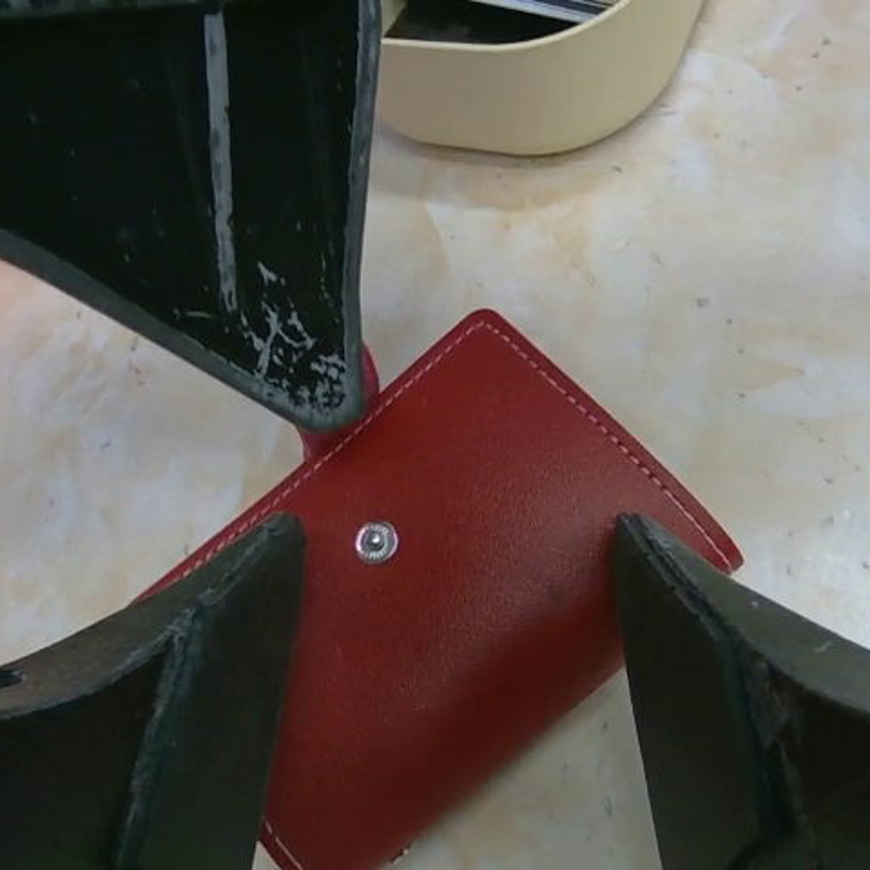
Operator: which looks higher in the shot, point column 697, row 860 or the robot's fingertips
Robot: In the shot, the robot's fingertips appear higher than point column 697, row 860.
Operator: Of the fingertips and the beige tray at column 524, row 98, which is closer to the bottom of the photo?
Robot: The fingertips are nearer the bottom of the photo than the beige tray at column 524, row 98.
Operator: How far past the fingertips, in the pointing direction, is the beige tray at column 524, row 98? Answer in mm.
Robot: 115 mm ahead.
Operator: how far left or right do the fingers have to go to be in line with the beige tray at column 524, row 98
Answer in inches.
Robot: From here, 0.7 in to the right.
